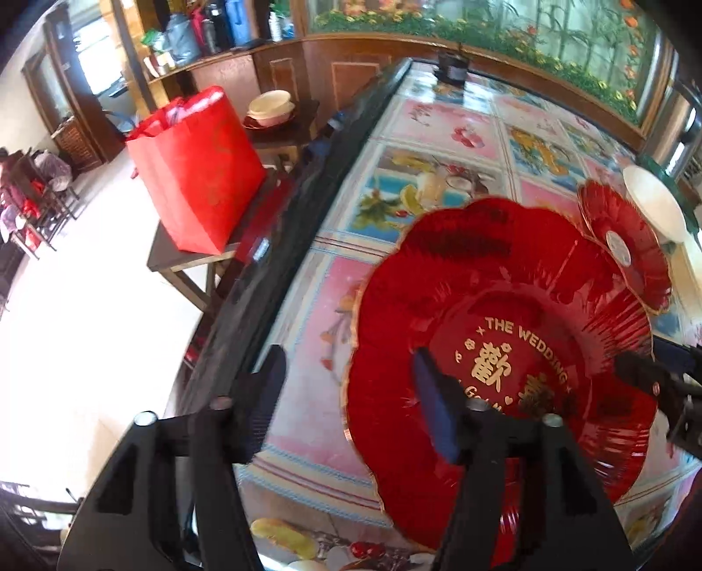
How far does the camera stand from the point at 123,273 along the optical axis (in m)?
1.100

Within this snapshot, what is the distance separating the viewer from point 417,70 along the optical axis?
390mm

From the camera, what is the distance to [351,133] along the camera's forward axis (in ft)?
0.826

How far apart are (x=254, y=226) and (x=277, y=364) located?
14.0 centimetres

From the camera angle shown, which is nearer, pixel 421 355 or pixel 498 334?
pixel 421 355

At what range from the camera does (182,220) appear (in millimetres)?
435

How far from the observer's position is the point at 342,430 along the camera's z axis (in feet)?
0.413

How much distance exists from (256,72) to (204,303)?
104.1 cm

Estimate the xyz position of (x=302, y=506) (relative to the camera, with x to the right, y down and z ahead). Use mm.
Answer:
(-24, 113, 105)

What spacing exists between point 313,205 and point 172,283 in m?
0.609

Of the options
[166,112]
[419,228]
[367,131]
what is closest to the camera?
[419,228]

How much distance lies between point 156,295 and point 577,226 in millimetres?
1385

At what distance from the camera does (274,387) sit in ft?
0.308

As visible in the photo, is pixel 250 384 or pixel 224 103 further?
pixel 224 103

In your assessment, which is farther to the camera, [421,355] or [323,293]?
[323,293]

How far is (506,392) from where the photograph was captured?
4.94 inches

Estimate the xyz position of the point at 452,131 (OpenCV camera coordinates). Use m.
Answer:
(0.121, -0.179, 0.259)

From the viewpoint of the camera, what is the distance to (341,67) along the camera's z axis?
3.090ft

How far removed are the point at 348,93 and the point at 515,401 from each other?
54.08 inches

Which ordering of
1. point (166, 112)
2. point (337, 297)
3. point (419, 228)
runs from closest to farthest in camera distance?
point (419, 228) → point (337, 297) → point (166, 112)

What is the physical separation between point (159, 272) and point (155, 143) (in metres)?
0.370

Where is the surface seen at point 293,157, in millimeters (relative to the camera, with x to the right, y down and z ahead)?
(-172, -412, 777)

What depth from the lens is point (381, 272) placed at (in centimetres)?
12.1
